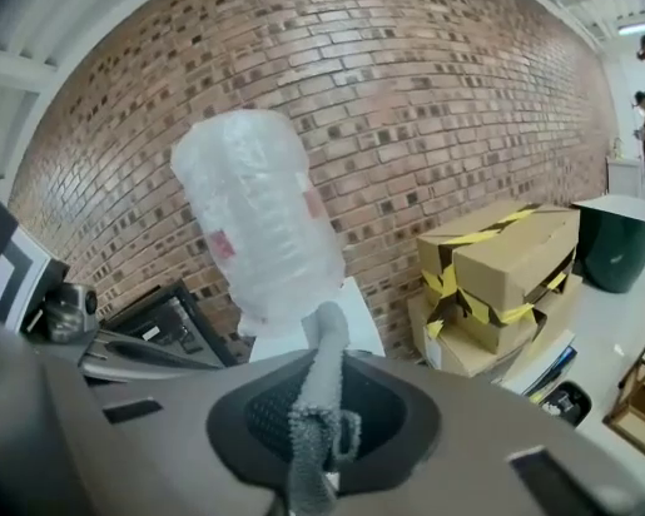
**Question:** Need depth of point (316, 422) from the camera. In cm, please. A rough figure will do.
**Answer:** 7 cm

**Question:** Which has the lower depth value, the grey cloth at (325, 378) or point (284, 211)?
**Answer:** the grey cloth at (325, 378)

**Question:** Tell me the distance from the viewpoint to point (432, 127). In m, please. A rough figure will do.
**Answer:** 0.56 m

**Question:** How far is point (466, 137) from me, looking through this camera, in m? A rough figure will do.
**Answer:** 0.58 m

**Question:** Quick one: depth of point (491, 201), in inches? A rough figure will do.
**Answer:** 26 in

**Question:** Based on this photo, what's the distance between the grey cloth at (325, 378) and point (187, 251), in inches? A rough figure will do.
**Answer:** 31 in

